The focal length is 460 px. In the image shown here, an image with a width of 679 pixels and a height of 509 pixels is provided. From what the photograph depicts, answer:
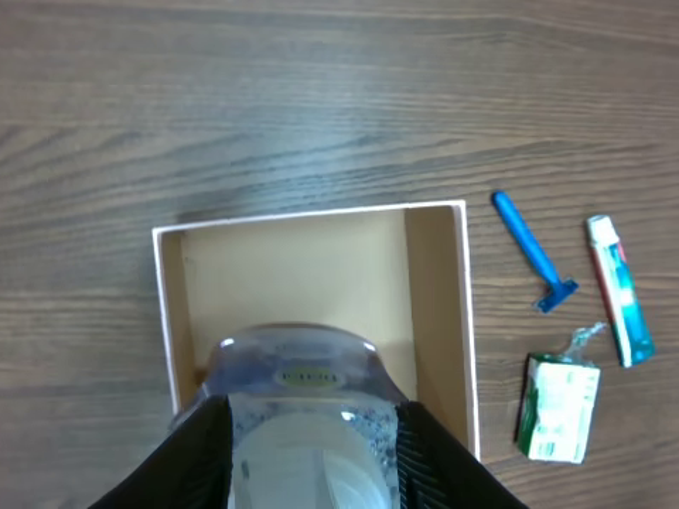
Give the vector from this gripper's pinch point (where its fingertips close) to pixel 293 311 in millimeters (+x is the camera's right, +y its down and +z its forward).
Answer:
(-33, 12, 277)

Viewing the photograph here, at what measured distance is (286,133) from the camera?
1.185 ft

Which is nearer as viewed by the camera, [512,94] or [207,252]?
[207,252]

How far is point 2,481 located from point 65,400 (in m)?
0.077

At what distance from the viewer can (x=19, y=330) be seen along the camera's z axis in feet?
1.080

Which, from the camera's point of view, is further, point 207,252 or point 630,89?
point 630,89

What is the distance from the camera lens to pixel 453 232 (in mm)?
288

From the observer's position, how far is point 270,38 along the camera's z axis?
1.160 ft

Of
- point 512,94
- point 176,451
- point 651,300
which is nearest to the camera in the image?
point 176,451

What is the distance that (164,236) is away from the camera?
0.306 meters

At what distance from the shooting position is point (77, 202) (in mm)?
332

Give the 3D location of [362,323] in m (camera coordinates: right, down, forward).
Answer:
(0.019, 0.057, 0.385)

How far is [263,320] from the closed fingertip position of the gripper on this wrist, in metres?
0.279

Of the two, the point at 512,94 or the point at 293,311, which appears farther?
the point at 512,94

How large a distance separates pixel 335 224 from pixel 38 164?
0.741ft

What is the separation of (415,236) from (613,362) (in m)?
0.241

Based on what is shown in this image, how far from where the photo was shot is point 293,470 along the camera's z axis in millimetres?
75

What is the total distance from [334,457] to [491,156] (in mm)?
369

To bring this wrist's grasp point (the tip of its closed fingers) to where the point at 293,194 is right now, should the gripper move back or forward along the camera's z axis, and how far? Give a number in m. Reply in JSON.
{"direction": "forward", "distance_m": 0.271}

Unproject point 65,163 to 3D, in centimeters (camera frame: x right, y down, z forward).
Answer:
(-20.2, -6.7, 32.8)

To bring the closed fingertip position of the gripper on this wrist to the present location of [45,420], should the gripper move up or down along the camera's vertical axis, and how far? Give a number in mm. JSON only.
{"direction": "down", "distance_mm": 93}

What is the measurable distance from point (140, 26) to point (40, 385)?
280mm

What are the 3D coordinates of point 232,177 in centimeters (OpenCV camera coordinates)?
(-8.3, -6.0, 35.5)

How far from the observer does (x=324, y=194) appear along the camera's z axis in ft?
1.216

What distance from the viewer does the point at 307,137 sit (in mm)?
365

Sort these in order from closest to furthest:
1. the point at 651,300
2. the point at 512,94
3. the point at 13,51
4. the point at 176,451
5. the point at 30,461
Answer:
1. the point at 176,451
2. the point at 13,51
3. the point at 30,461
4. the point at 512,94
5. the point at 651,300
